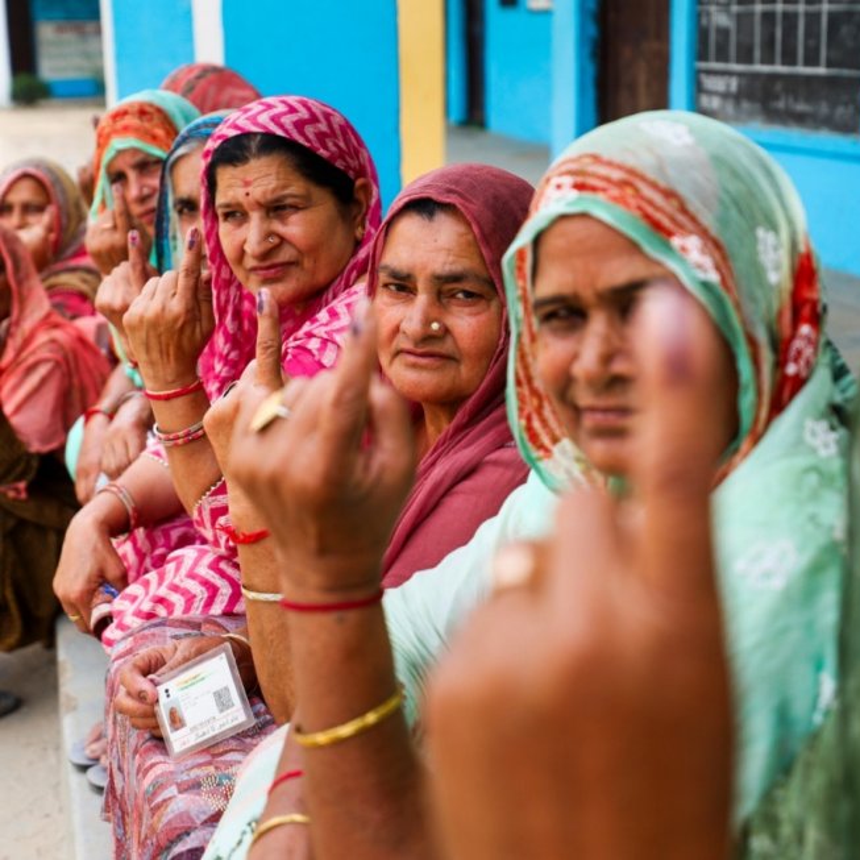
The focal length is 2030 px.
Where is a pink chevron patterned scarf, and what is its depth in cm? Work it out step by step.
Pixel: (225, 283)
Edges: (215, 397), (320, 102)
Size in pixels = sqrt((320 - 215)^2 + (397 - 102)^2) = 313 px
Actual size ≈ 33.2 cm
Distance = focal length * actual size / size in pixels = 2030 * 33.2 / 313 = 215.3 cm
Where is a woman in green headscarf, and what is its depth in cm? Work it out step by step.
Pixel: (586, 439)
Edges: (233, 855), (802, 212)
Size in pixels = sqrt((802 - 233)^2 + (855 - 212)^2) = 859 px
Actual size ≈ 57.8 cm
Distance = focal length * actual size / size in pixels = 2030 * 57.8 / 859 = 136.6 cm
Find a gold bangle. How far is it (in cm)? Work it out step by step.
Pixel: (352, 725)
Edges: (299, 746), (404, 699)
Size in pixels = sqrt((404 - 299)^2 + (746 - 699)^2) = 115 px
Actual size ≈ 7.2 cm
Distance = focal length * actual size / size in pixels = 2030 * 7.2 / 115 = 127.1 cm
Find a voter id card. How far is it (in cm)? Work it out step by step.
Pixel: (202, 702)
Edges: (169, 753), (232, 653)
Size in pixels = sqrt((232 - 169)^2 + (753 - 653)^2) = 118 px
Actual size ≈ 10.4 cm
Distance = focal length * actual size / size in pixels = 2030 * 10.4 / 118 = 178.9 cm
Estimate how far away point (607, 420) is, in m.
1.36
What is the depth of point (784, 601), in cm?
123.7
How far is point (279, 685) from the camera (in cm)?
170.9
